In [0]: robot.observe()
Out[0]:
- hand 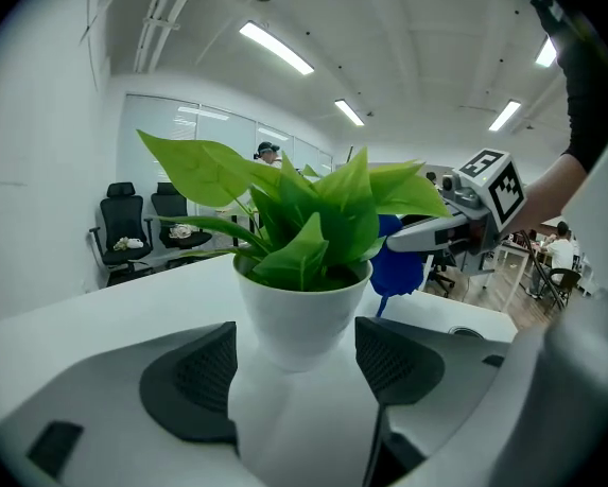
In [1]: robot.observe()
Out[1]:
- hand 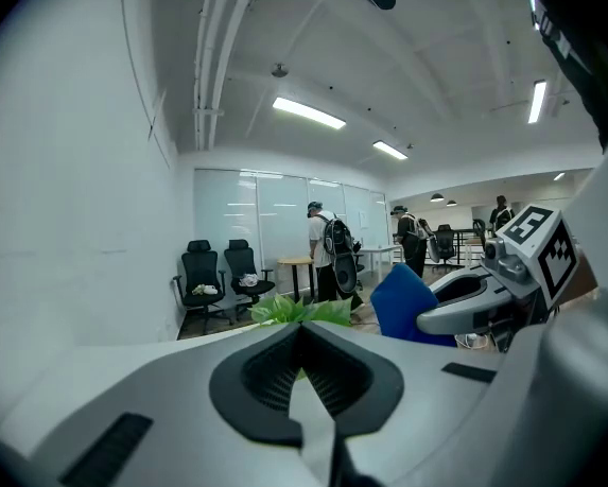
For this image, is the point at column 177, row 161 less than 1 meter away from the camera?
no
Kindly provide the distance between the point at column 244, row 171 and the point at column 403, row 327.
approx 3.10 meters
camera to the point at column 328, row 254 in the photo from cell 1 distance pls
That's 1.93 meters.
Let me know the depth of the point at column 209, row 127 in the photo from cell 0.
About 1.90 meters from the camera.
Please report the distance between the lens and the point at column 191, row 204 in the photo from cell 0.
I'd say 2.02 meters.
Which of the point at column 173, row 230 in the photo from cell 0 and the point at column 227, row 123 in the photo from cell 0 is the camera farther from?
The point at column 227, row 123 in the photo from cell 0 is the more distant one.
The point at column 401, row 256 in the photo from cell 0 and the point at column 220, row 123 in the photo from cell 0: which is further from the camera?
I'd go with the point at column 220, row 123 in the photo from cell 0.
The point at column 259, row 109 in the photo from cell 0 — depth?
The point at column 259, row 109 in the photo from cell 0 sits about 2.43 meters away.
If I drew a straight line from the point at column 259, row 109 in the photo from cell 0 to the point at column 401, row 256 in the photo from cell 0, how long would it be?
Roughly 3.52 meters.
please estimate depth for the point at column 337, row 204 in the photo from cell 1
The depth is 3.85 meters.
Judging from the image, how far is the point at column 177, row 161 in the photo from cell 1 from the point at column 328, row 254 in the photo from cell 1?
About 2.74 meters.
